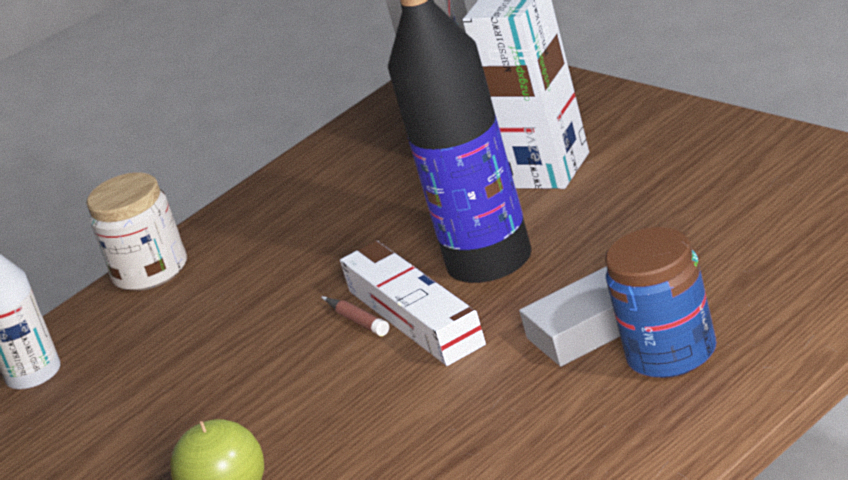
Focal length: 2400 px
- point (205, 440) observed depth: 2.11 metres
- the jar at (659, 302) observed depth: 2.10 metres
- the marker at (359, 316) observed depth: 2.35 metres
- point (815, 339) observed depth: 2.14 metres
